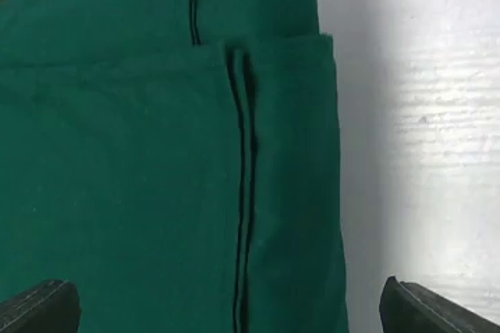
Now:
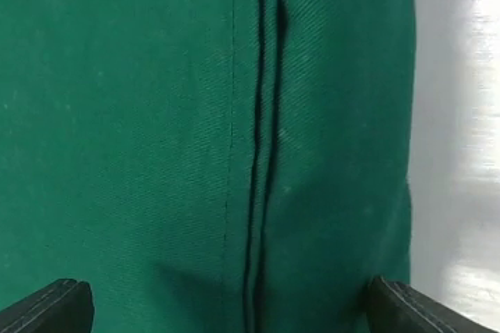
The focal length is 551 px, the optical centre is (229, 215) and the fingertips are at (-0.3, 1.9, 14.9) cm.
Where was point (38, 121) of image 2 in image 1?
[99, 215]
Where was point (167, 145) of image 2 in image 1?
[185, 223]
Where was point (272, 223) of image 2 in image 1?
[251, 265]
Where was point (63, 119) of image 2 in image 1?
[115, 210]
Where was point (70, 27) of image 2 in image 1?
[127, 152]
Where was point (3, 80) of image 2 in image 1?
[75, 185]
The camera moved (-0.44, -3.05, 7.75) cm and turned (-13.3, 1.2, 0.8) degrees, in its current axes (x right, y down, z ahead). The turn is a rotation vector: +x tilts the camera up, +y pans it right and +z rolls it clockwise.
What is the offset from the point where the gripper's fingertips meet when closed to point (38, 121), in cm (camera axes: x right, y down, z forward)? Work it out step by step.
Same point in image 1: (99, 215)
Lens distortion: small
Corrected for the turn = (99, 215) rotated by (13.3, -1.2, -0.8) degrees = (82, 86)
Shift in x = 82 − 38 = 44 px
Pixels from centre = 82 − 229 = -147 px
Depth = (focal length × move right − pixels from centre × move ahead) / shift = (551 × (-0.44) − (-147) × 7.75) / 44 = (-242.44 − (-1139.25)) / 44 = 896.81 / 44 = 20.4 cm
Right of the camera = (x − centre x) × depth / focal length = (38 − 229) × 20.4 / 551 = -7.1 cm
Down from the camera = (y − centre y) × depth / focal length = (121 − 215) × 20.4 / 551 = -3.5 cm
Offset = (right, down, depth) − fingertips = (-7.1, -3.5, 20.4) − (-0.3, 1.9, 14.9) = (-6.8, -5.4, 5.5) cm
Between the fingers? no
